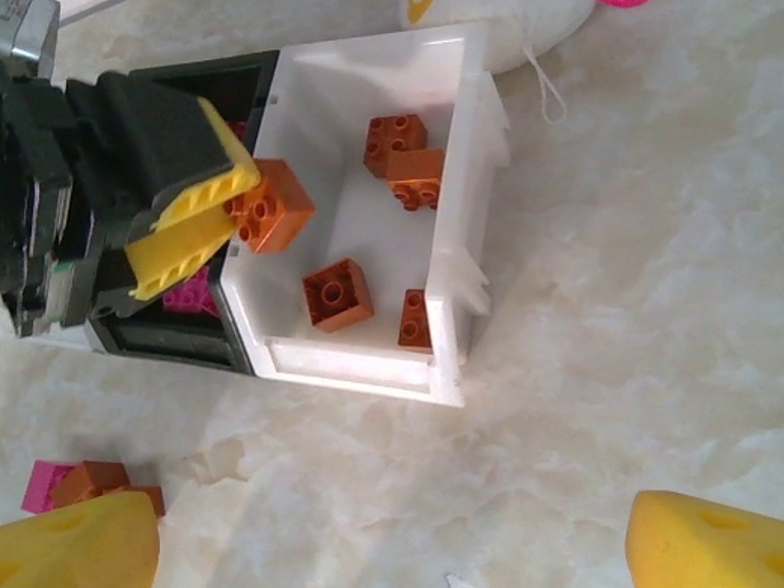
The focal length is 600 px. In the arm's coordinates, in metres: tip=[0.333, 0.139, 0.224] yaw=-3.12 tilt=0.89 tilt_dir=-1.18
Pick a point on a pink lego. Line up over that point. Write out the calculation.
Pink lego: pixel (49, 472)
Going straight down, the gripper lands at: (578, 517)
Gap right in the image ~ -0.317 m
Gap up in the image ~ 0.028 m
Image right, in the arm's axes = (cos(yaw), sin(yaw)) = (cos(-3.12), sin(-3.12)) = (-1.000, -0.022)
Image up, in the arm's axes = (-sin(yaw), cos(yaw)) = (0.022, -1.000)
Move = gap right * image right + gap up * image up = -0.317 * (-1.000, -0.022) + 0.028 * (0.022, -1.000) = (0.318, -0.021) m
New position = tip + move = (0.333, 0.139) + (0.318, -0.021) = (0.651, 0.118) m
Length of the move = sqrt(0.318**2 + (-0.021)**2) = 0.319 m
Lined up before the move (within 0.02 m)? 0.319 >= 0.02, so no
